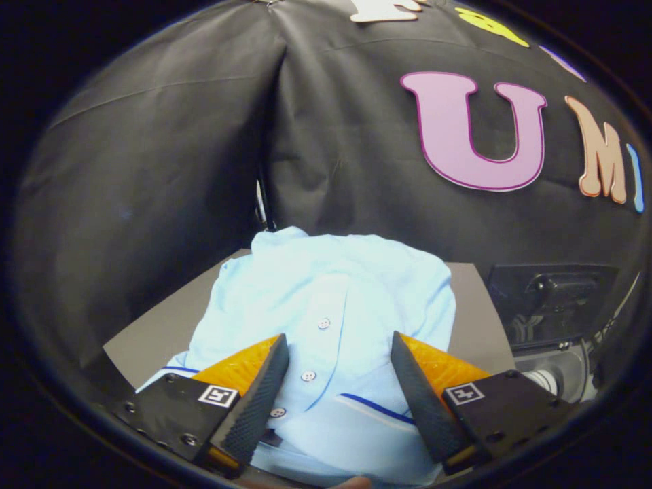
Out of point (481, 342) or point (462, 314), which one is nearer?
point (481, 342)

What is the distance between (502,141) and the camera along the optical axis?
290 mm

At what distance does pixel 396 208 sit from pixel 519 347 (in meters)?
0.45

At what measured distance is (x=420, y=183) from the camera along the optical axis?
42.3 centimetres

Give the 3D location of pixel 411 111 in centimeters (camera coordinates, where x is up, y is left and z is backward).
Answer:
(31.3, -16.5, -35.0)

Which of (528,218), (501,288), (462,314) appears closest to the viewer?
(462,314)

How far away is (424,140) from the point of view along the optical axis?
37.4 cm

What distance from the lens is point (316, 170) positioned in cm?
45.8

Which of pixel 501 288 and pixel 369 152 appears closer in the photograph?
pixel 501 288

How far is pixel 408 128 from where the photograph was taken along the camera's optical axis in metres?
0.37

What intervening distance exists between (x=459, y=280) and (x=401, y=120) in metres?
0.37

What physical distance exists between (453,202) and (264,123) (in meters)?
0.44

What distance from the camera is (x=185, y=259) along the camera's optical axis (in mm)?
318

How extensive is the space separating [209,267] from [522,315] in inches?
22.21

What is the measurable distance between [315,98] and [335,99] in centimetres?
4.4

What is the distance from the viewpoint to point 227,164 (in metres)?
0.34

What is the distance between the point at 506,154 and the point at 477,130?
0.08 metres

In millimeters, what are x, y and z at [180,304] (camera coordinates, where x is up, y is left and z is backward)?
(-86, 191, -236)

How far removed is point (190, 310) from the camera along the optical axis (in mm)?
224

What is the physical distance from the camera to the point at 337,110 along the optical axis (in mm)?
395

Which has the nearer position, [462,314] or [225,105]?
[462,314]

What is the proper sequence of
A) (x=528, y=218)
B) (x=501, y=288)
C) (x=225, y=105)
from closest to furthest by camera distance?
(x=501, y=288) < (x=225, y=105) < (x=528, y=218)

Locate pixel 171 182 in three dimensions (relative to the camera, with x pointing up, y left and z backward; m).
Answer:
(0.109, 0.236, -0.266)
